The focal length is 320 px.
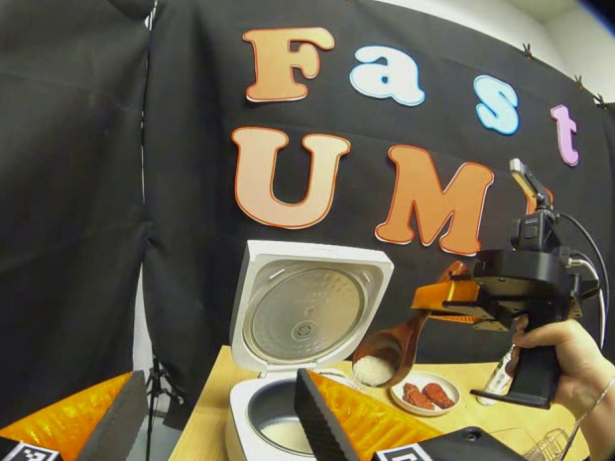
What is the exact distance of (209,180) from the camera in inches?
36.90

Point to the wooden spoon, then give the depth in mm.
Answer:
(391, 351), 358 mm

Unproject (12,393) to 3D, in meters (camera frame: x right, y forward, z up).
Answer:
(-0.545, 0.333, -0.367)

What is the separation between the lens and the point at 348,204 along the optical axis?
3.020ft

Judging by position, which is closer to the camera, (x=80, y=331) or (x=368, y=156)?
(x=80, y=331)

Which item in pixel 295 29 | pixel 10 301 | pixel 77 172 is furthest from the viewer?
pixel 295 29

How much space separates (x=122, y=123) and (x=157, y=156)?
172mm

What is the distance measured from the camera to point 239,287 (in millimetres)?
420

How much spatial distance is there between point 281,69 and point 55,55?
64.3 centimetres

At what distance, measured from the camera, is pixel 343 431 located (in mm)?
91

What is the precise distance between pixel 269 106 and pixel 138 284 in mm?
772

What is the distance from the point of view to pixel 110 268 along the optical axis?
730 mm

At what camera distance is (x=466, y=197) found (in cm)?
91.7

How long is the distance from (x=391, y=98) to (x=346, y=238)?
0.511 meters

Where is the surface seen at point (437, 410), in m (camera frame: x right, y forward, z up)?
(0.352, 0.606, -0.467)

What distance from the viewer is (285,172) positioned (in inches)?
35.87

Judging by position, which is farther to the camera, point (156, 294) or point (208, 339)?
point (208, 339)

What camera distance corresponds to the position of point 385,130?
35.30 inches
